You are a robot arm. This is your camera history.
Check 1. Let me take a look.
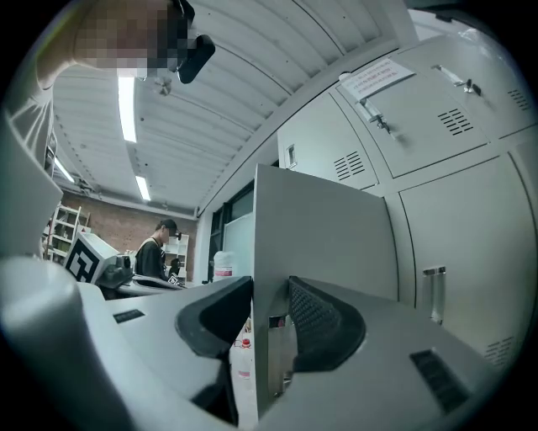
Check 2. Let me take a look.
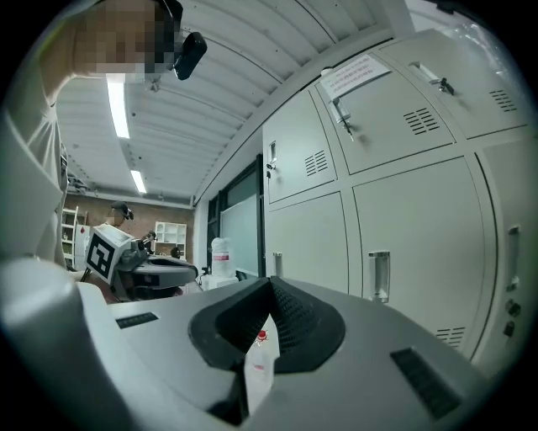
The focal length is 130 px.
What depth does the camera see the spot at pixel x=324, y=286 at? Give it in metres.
0.28 m

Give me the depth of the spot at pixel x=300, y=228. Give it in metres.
0.36 m

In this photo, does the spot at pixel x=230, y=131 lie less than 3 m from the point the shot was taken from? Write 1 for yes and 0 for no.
1

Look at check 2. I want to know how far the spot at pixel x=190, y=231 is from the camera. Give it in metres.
4.04 m

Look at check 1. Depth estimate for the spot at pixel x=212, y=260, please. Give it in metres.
3.25 m

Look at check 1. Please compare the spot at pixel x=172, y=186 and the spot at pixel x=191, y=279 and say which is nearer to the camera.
The spot at pixel x=172, y=186

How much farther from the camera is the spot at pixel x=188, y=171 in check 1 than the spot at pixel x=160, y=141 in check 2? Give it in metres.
0.73 m

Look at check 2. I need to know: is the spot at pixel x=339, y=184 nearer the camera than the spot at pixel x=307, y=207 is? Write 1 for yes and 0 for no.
1

